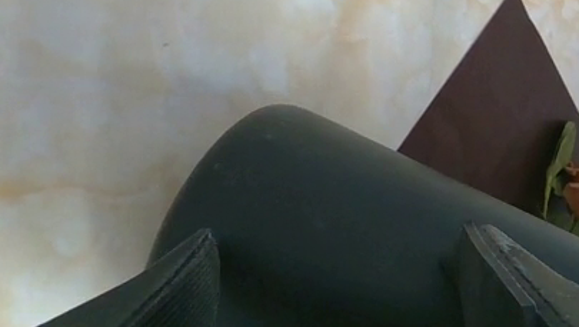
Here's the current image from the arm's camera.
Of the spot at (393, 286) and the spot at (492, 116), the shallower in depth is the spot at (393, 286).
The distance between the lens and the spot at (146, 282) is 110 millimetres.
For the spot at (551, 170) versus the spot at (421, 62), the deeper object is the spot at (551, 170).
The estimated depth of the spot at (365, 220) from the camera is 159 millimetres.
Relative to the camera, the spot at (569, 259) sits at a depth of 154 millimetres.
